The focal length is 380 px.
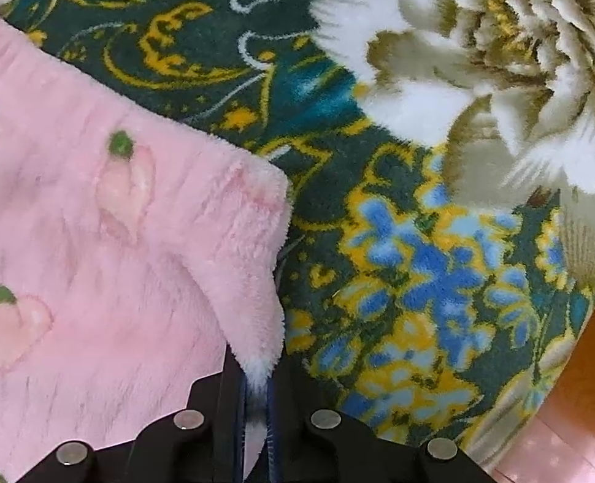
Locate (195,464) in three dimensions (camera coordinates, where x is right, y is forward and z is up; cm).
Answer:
(-2.1, 6.8, -4.8)

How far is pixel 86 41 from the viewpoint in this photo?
0.195 meters

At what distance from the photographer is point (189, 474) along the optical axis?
6.5 centimetres

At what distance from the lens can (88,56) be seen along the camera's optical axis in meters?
0.193

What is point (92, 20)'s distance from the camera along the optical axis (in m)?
0.198

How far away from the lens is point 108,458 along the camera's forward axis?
0.211 ft

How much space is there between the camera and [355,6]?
0.191 m

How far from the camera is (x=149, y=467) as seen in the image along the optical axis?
0.195 ft

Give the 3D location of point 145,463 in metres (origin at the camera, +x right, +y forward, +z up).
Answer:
(-0.029, 0.060, -0.045)

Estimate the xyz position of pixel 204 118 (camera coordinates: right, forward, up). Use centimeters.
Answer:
(-4.8, 18.4, 6.5)

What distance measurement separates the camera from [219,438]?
0.247ft

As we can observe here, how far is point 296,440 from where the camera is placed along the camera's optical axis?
3.06 inches

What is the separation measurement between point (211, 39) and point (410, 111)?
12.0 cm

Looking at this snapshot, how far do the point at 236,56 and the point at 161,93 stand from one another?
0.154ft
